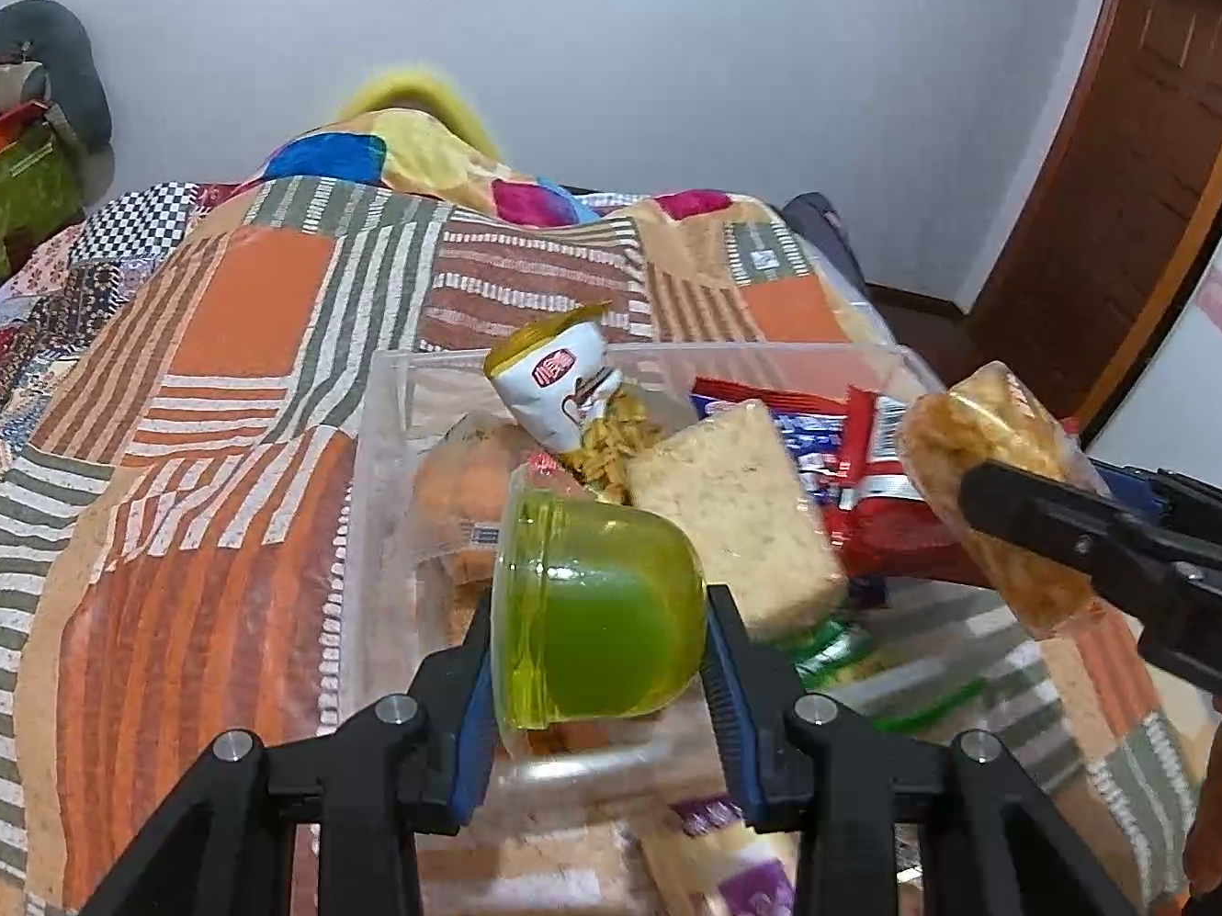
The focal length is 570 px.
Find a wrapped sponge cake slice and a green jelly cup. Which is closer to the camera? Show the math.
Wrapped sponge cake slice: pixel (739, 517), depth ≈ 17.4 cm
Green jelly cup: pixel (596, 608), depth ≈ 9.7 cm
Comparison: 9.7 < 17.4
Closer to the camera: green jelly cup
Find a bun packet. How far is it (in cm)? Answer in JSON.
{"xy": [462, 508], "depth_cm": 16.3}
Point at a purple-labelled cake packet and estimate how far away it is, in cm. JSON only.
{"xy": [739, 904], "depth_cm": 12.2}
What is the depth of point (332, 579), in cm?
20.7
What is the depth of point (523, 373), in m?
0.17
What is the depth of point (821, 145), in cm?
140.5
